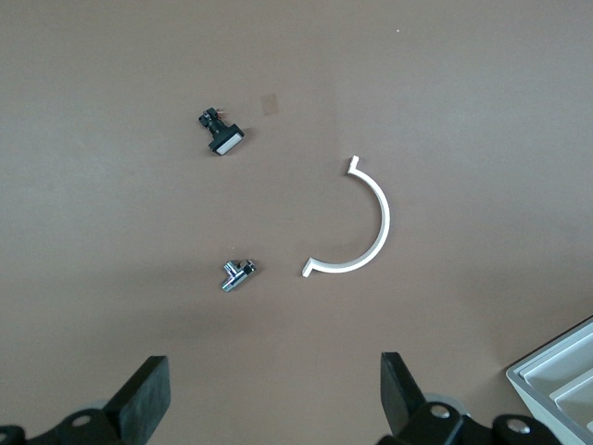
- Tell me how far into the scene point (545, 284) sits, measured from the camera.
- 55.8 cm
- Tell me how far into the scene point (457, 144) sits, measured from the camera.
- 53.8 cm
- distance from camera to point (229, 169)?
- 54.6 cm
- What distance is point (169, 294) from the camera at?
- 56.8 cm
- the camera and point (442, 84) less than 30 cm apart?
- No
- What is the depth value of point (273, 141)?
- 54.1 cm
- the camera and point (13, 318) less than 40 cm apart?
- No
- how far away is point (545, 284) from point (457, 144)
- 26.1 cm
